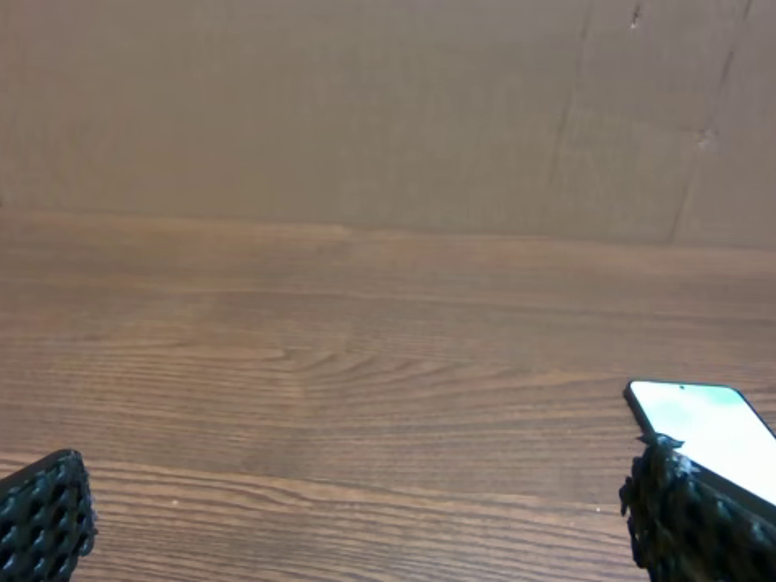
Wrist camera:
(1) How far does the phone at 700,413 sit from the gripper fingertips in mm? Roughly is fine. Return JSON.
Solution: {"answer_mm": 342}
